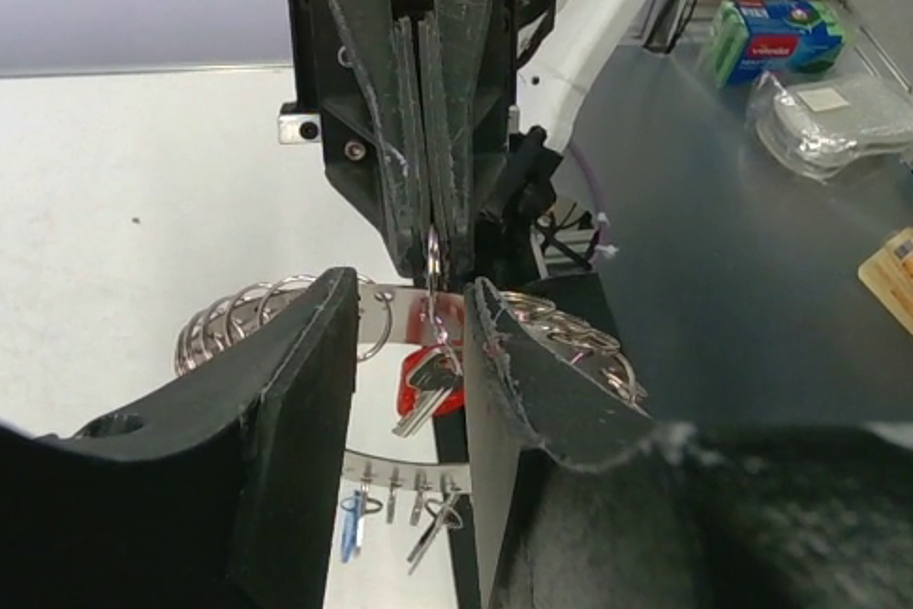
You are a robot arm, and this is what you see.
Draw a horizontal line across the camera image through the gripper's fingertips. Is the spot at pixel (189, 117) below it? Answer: No.
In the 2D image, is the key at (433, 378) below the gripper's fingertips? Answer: Yes.
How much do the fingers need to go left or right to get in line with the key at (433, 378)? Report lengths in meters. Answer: Close to 0.005 m to the right.
